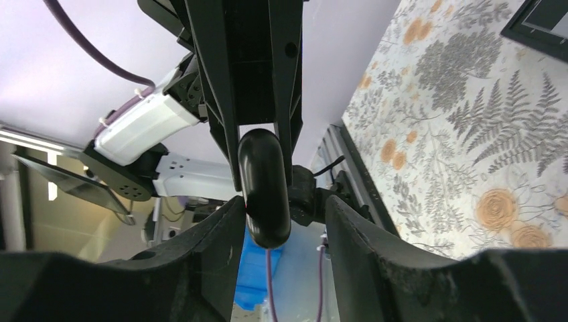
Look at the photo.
> between the surface at (37, 245) and the case located at (264, 188) which is further from camera
surface at (37, 245)
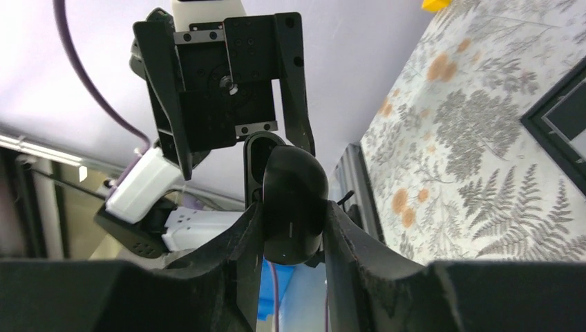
> between the surface at (219, 98) and the surface at (334, 247) which is further from camera
surface at (219, 98)
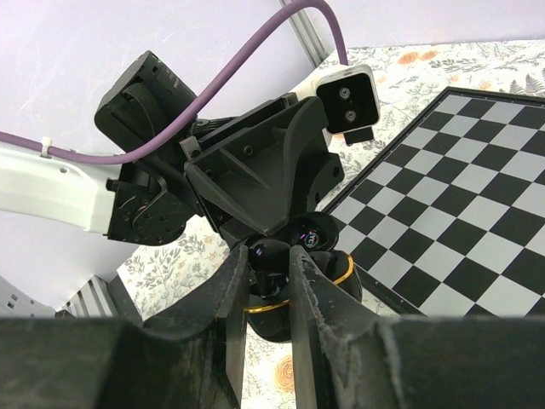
> between the surface at (370, 227) and the earbud located at (271, 254) which is further from camera
surface at (370, 227)
